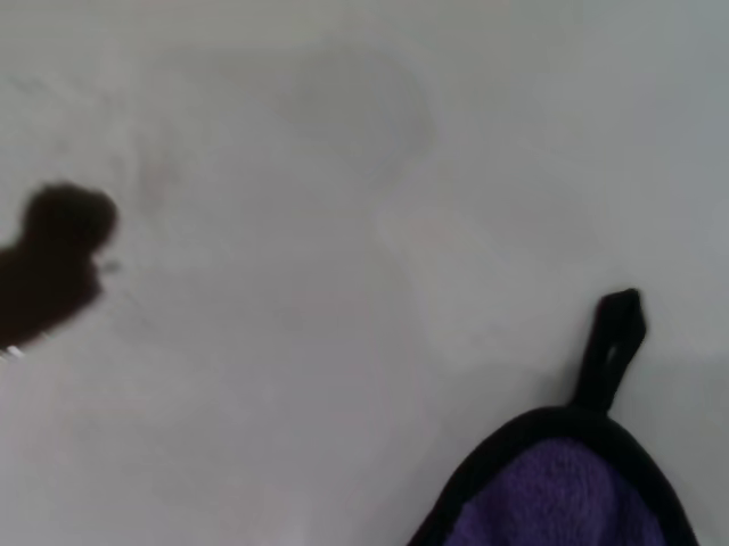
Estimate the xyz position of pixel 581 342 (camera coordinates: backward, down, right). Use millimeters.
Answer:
(-246, 24, 74)

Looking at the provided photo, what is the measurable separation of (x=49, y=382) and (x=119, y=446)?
0.032 meters

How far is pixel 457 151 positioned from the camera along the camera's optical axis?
0.257 meters

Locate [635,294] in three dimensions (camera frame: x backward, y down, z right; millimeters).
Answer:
(-250, 7, 95)

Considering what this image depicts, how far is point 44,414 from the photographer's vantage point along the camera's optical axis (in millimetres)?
230

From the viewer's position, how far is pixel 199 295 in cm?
23.9

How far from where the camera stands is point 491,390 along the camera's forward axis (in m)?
0.240

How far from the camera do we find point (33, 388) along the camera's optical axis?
23.1 cm

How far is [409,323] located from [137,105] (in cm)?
12.6

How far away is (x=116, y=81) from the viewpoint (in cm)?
25.2

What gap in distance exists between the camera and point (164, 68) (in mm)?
255

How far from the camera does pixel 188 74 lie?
255 mm

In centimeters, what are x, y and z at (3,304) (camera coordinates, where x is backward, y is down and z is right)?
(-23.6, 1.0, -12.4)

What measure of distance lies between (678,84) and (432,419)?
0.164 metres

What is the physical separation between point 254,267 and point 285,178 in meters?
0.035

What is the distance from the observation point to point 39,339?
0.234 metres

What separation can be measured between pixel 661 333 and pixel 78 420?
0.666ft
